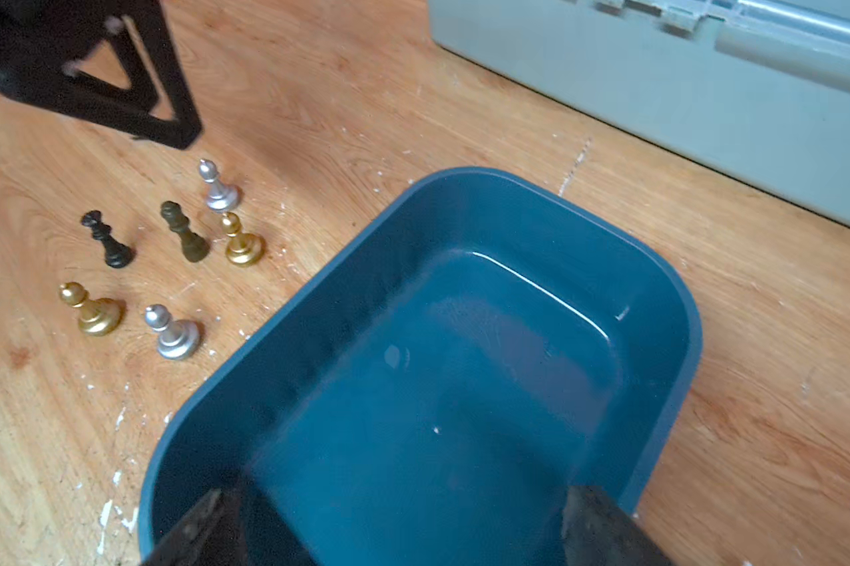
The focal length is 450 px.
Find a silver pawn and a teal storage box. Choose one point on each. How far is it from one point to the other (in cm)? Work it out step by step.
Silver pawn: at (178, 332), depth ≈ 28.0 cm
Teal storage box: at (808, 24), depth ≈ 24.6 cm
Offset in the image plane ≈ 39.9 cm
Depth offset = 28.0 − 24.6 = 3.4 cm
Distance = √(offset in the image plane² + depth offset²) = √(39.9² + 3.4²) = 40.0 cm
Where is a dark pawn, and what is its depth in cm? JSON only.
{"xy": [120, 255], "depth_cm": 32.6}
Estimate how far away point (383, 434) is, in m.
0.25
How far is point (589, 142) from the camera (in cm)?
37.5
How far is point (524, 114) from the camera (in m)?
0.40
